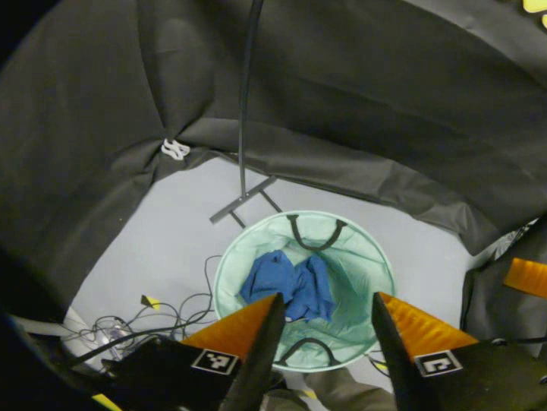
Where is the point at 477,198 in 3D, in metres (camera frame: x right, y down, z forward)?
(0.817, -0.022, 0.726)

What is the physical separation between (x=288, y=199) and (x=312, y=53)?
0.740 metres

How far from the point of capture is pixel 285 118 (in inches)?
30.67

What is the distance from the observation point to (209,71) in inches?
25.40

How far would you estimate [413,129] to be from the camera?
0.603m

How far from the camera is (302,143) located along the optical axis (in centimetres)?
92.1

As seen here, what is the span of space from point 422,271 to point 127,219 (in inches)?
56.71

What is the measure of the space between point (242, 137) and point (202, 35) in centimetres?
37.0

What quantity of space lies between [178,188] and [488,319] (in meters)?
1.590

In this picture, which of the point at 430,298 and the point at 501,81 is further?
the point at 430,298

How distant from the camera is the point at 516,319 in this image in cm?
46.9

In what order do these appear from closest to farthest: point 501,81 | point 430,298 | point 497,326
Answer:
point 501,81
point 497,326
point 430,298

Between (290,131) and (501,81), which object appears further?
(290,131)

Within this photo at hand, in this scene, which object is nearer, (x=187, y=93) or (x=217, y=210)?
(x=187, y=93)

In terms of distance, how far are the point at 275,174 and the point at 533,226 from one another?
120.2 cm

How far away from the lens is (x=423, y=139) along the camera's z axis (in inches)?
24.53

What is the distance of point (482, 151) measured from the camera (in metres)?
0.534

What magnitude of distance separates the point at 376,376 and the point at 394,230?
0.802 m

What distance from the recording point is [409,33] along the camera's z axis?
0.317 m

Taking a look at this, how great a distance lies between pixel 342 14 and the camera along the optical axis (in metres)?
0.336

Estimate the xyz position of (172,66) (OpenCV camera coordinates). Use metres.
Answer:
(-0.357, -0.477, 0.604)

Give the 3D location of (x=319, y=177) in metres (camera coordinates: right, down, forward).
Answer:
(0.199, -0.138, 1.028)

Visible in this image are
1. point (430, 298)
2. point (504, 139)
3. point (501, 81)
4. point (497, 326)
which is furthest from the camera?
point (430, 298)
